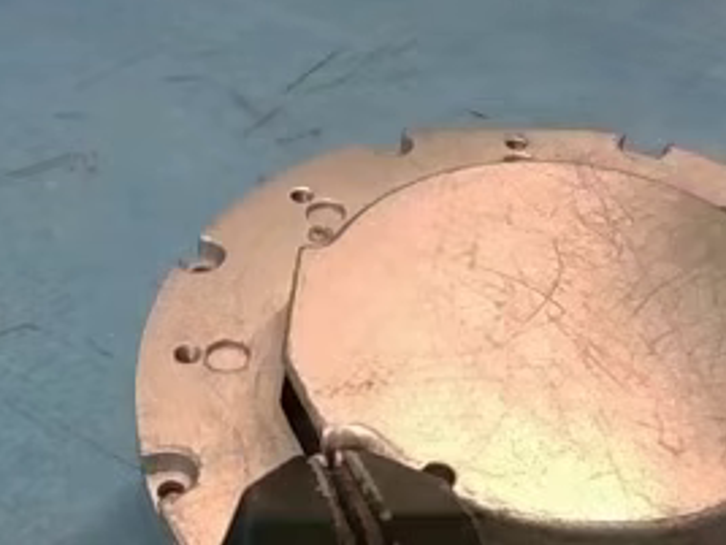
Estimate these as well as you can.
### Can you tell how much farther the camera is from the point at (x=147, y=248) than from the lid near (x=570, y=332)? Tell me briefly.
8.7 centimeters more distance.

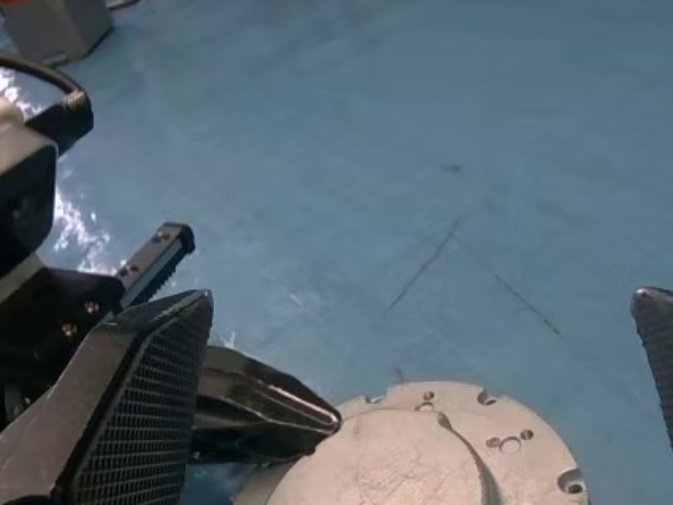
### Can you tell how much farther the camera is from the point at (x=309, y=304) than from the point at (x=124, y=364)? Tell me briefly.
19.9 centimeters more distance.

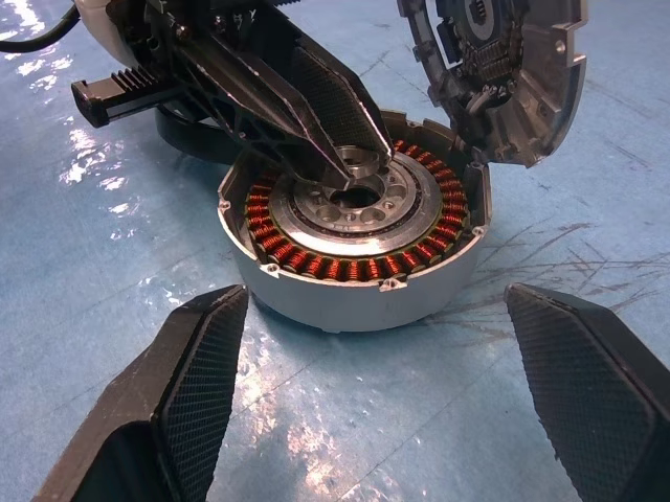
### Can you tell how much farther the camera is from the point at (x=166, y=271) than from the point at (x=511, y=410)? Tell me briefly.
4.1 centimeters more distance.

